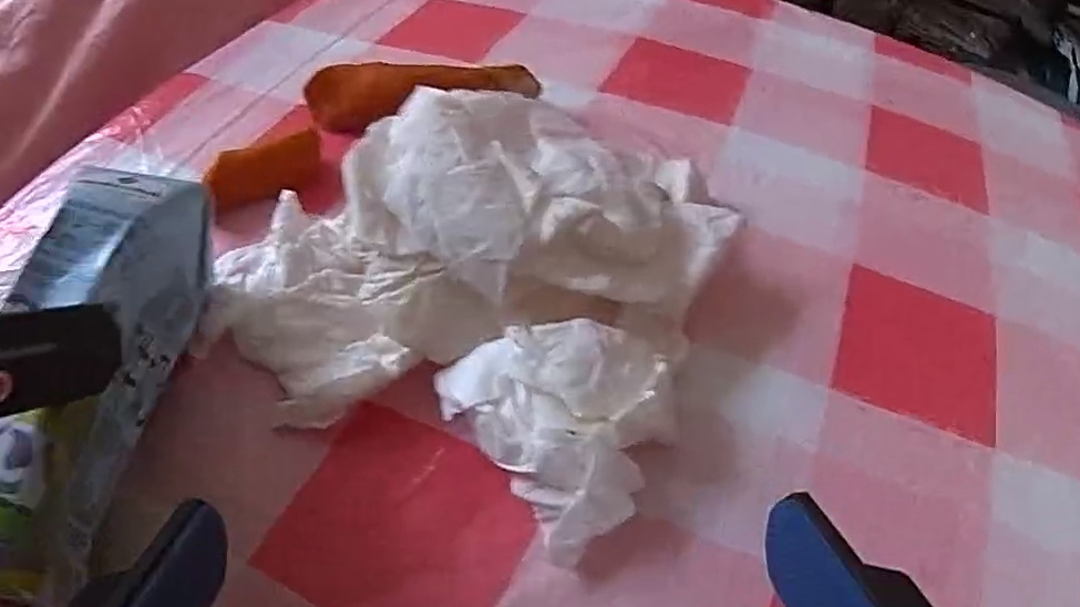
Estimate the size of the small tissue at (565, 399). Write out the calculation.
True size ≈ 4.9 cm
Edges: (512, 328), (636, 493)
Apparent size = √((636 - 512)² + (493 - 328)²) = 206 px
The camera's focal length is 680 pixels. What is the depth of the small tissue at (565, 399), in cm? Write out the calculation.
Distance from the camera = focal length · true size / apparent size = 680 · 4.9 / 206 = 16.2 cm
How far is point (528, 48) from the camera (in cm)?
29.3
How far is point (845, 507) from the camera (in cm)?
14.8
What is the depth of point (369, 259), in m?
0.185
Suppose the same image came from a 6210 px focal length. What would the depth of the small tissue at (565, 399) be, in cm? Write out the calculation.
Distance from the camera = focal length · true size / apparent size = 6210 · 4.9 / 206 = 147.7 cm
